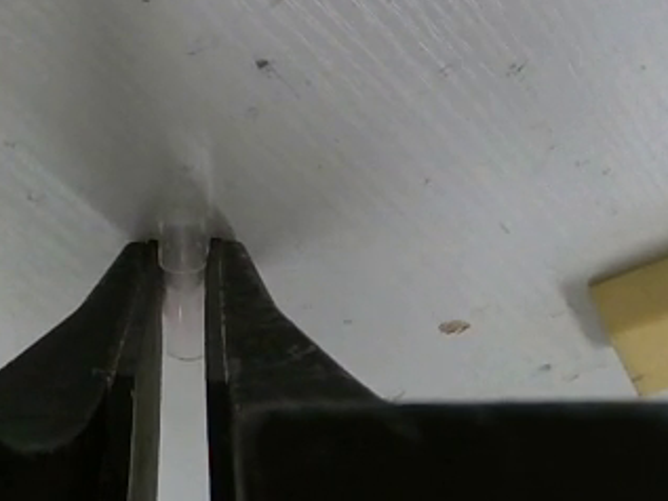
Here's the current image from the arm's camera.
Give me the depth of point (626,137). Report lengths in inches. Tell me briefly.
Point (626,137) is at a depth of 5.4 in.

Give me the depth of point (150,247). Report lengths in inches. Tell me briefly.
Point (150,247) is at a depth of 5.2 in.

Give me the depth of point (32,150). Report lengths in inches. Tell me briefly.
Point (32,150) is at a depth of 5.1 in.

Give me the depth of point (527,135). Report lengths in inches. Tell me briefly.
Point (527,135) is at a depth of 5.3 in.

